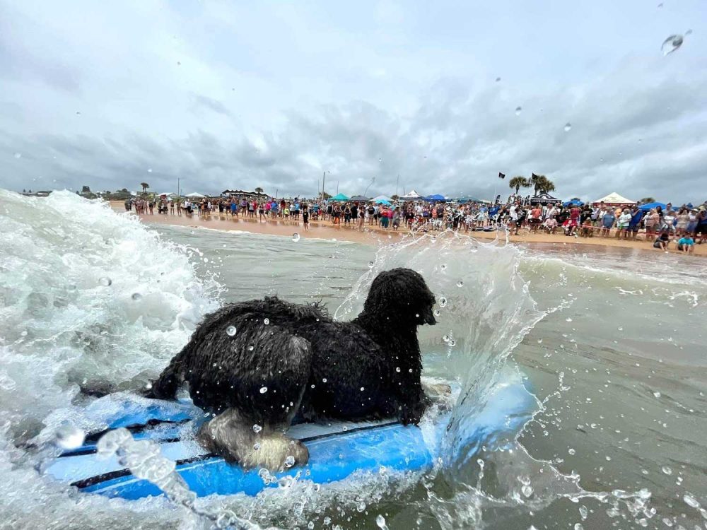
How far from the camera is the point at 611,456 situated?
3.20 m

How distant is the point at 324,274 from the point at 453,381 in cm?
621

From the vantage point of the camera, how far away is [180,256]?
941 cm

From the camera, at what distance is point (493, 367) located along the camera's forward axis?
3.88 meters

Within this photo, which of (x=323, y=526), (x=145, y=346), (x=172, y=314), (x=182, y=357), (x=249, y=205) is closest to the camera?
(x=323, y=526)

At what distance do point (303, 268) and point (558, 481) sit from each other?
894 cm

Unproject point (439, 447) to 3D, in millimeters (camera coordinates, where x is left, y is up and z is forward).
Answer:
(-705, -1499, 3109)

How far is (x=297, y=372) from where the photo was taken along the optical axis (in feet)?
8.31

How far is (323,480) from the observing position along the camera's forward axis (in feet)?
8.73

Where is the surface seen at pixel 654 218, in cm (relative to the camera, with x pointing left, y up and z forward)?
(-1916, 299, 2414)

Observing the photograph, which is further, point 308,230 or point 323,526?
point 308,230

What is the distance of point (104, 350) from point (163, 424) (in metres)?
1.86

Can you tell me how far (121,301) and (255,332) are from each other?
3.46 m

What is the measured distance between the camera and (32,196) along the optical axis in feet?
39.6

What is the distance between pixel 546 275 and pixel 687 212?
17099mm

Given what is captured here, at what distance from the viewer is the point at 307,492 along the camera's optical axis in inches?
103

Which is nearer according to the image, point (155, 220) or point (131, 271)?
point (131, 271)

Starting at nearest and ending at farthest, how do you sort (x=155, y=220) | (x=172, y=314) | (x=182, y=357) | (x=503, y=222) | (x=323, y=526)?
1. (x=323, y=526)
2. (x=182, y=357)
3. (x=172, y=314)
4. (x=503, y=222)
5. (x=155, y=220)

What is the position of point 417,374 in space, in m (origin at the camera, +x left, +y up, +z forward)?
(-0.56, -0.97, 3.34)

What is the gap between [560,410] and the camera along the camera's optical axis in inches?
155

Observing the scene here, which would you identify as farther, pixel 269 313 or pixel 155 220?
pixel 155 220

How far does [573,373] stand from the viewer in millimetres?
4777

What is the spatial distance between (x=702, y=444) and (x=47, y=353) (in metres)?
5.92
